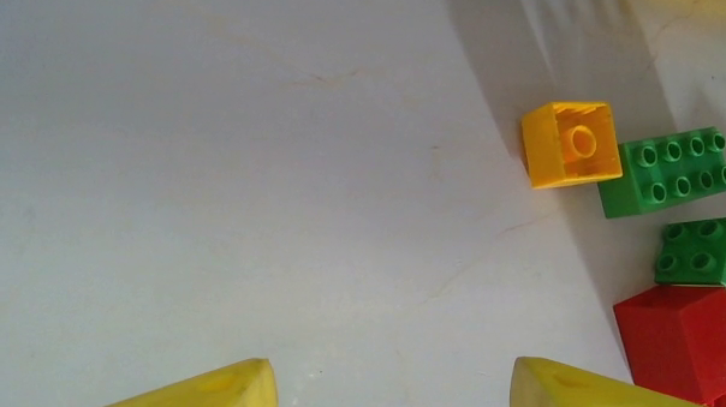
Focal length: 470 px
**If you traced a finger across the picture starting from its left side, would it hit the green brick located at (679, 168) after the small orange-yellow square brick located at (570, 141)?**
yes

**With the picture turned half a revolution, where would the gripper lie relative to the small orange-yellow square brick located at (570, 141), left or right?**
right

